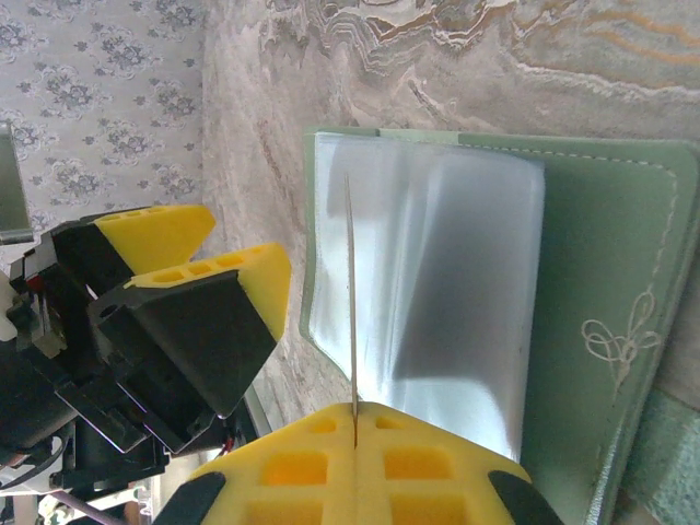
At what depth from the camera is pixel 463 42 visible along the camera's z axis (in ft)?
0.379

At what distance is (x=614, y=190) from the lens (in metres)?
0.080

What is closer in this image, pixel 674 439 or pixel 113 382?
pixel 674 439

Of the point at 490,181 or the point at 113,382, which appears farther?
the point at 113,382

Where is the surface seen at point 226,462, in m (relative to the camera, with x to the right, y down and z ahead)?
(-0.020, 0.032, 0.067)

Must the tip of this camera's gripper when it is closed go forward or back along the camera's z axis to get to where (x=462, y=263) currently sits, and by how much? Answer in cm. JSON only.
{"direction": "forward", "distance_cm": 1.8}

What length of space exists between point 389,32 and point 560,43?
7.5 centimetres

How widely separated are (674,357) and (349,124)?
0.142 meters

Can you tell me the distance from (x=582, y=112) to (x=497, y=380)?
0.206 feet

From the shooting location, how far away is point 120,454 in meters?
0.362

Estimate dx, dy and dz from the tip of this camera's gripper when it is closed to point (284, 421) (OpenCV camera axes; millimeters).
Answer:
(-46, 72, 196)

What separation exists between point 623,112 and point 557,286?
0.119ft

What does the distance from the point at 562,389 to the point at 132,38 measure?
65.8 centimetres

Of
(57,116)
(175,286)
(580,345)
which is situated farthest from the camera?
(57,116)

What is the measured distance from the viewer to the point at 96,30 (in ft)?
1.765

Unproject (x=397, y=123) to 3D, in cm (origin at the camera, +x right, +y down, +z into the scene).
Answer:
(1.6, -4.8, 14.6)

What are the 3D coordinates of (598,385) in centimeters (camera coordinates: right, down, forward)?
(5.0, 2.5, 8.5)

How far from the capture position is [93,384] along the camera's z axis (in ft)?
0.504

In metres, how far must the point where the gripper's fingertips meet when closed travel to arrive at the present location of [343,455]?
0.025

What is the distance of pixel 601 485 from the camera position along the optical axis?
85 millimetres

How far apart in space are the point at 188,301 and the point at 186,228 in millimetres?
127

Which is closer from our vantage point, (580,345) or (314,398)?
(580,345)

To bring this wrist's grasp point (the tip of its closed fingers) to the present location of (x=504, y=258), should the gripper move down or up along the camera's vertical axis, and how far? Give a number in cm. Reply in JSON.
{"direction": "up", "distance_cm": 3.6}

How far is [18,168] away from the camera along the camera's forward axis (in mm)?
143

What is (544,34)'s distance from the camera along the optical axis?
0.092m

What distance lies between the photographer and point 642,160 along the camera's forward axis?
7.5 centimetres

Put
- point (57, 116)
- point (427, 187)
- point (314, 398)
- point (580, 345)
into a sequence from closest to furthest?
point (580, 345) → point (427, 187) → point (314, 398) → point (57, 116)
